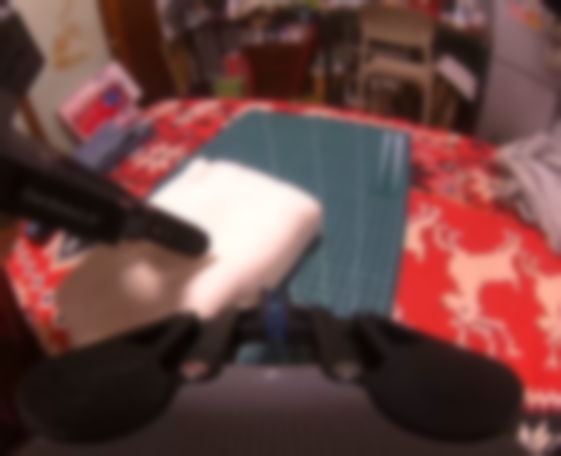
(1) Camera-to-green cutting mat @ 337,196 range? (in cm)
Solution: 26.9 cm
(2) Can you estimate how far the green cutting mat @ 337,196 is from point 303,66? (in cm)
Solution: 155.0 cm
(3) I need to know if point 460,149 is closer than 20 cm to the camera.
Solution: No
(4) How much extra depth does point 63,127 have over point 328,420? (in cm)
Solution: 109.7 cm
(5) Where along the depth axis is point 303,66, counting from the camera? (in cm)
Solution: 143.1 cm
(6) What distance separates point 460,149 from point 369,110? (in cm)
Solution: 139.6 cm
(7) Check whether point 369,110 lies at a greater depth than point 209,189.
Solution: Yes
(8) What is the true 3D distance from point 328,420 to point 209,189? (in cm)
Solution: 19.9 cm
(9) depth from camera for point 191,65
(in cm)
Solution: 220.2 cm
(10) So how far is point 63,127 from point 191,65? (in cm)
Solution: 157.0 cm
